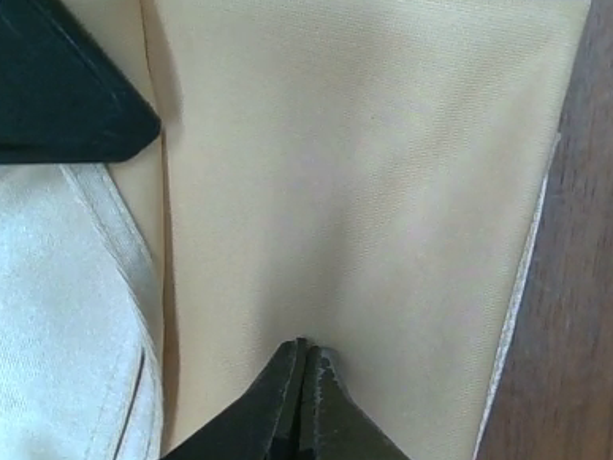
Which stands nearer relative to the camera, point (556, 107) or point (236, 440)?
point (236, 440)

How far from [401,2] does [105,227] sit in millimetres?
84

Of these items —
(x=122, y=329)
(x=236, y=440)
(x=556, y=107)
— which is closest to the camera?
(x=236, y=440)

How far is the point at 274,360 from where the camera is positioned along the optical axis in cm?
12.8

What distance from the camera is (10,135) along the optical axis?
11.2cm

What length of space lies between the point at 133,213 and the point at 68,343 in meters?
0.038

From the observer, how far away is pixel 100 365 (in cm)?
15.5

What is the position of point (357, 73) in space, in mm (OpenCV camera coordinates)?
(11, -34, 137)

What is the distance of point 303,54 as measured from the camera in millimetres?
138

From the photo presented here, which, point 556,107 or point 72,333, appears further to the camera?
point 72,333

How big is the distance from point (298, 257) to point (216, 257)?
0.065 feet

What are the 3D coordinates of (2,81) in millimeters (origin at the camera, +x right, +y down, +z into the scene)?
(-50, -24, 106)

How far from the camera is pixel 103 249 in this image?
0.148 meters

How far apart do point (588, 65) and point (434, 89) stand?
34 mm

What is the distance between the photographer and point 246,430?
0.298ft

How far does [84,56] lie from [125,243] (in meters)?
0.049

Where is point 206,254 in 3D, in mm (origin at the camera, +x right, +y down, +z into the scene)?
(-24, 6, 150)

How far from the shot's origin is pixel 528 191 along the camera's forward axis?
0.442 feet

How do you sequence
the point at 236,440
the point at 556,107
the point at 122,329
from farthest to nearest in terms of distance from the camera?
the point at 122,329 → the point at 556,107 → the point at 236,440

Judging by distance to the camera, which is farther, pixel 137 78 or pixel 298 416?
pixel 137 78

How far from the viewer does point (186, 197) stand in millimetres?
148

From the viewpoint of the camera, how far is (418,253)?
5.57 inches

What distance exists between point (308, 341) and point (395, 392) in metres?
0.025
